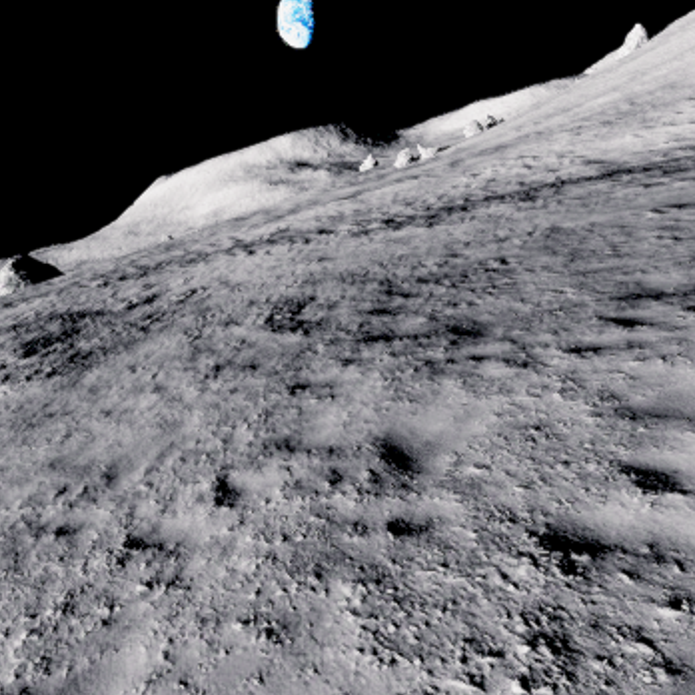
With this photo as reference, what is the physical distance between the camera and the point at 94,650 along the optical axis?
4928 millimetres

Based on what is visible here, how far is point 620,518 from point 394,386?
168 inches

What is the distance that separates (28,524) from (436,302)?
8.40 m

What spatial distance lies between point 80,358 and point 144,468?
11.1m

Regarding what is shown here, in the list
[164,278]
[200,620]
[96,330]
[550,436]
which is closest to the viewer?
[200,620]

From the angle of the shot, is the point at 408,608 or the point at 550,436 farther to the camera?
the point at 550,436

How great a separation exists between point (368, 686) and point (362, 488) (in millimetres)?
2507

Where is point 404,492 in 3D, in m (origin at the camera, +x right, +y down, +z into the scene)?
(0.51, 1.36, 6.11)

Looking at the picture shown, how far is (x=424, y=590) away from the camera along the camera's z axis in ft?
15.5

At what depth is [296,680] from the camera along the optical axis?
13.6ft

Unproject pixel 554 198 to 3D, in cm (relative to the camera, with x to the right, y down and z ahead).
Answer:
(706, -518, 2291)

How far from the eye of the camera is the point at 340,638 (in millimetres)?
4432

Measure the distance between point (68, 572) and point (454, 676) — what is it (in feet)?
13.6

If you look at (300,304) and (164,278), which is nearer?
(300,304)

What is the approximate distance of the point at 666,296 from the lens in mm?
9604

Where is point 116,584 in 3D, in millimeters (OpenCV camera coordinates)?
(-2155, 2195, 5786)

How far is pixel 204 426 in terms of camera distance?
371 inches

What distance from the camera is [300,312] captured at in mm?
15778

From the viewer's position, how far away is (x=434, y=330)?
36.4 ft

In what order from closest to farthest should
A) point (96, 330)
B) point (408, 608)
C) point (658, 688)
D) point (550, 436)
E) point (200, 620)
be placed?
point (658, 688), point (408, 608), point (200, 620), point (550, 436), point (96, 330)

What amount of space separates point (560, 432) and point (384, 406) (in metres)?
2.44

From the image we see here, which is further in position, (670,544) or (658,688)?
(670,544)

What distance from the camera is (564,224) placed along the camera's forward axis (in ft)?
57.3
